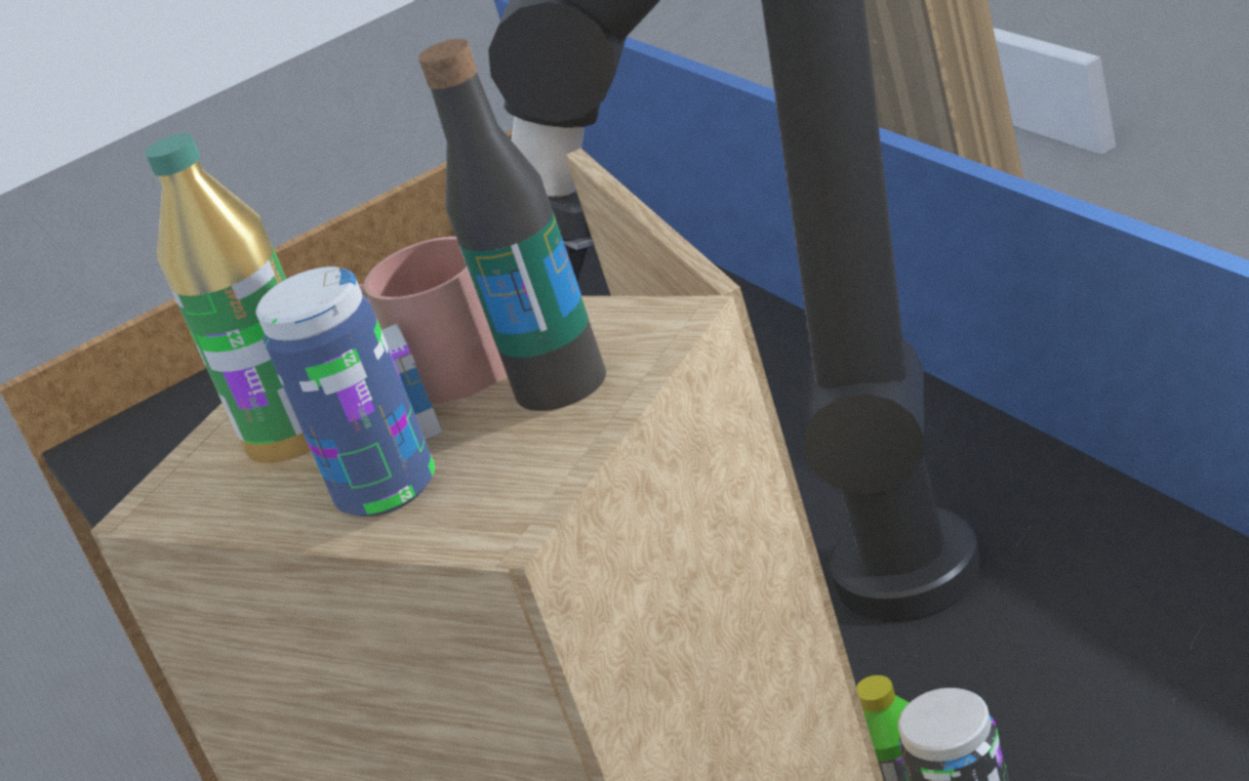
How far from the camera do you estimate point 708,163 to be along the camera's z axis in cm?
250.1

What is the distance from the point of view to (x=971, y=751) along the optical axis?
1531 mm

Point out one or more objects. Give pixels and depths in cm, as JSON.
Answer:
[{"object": "mug", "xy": [436, 317], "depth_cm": 125.3}]

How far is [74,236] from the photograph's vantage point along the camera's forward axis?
5.236m

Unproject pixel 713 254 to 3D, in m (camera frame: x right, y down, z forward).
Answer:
(0.117, -0.178, 2.625)

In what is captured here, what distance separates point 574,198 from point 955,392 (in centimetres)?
61.4

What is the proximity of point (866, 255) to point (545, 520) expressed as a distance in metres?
0.684

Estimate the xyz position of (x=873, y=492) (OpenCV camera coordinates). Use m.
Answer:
(0.229, 0.094, 1.842)

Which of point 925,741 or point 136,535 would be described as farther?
point 925,741

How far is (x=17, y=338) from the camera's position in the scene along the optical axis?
4776 mm

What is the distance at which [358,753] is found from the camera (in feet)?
4.175

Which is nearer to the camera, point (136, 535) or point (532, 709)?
point (532, 709)

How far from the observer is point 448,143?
1169mm

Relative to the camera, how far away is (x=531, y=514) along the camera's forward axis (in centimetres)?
114.3

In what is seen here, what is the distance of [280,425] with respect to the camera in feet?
4.150

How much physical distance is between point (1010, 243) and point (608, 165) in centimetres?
92.2

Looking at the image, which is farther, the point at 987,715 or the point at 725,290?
the point at 987,715

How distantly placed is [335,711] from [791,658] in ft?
1.059
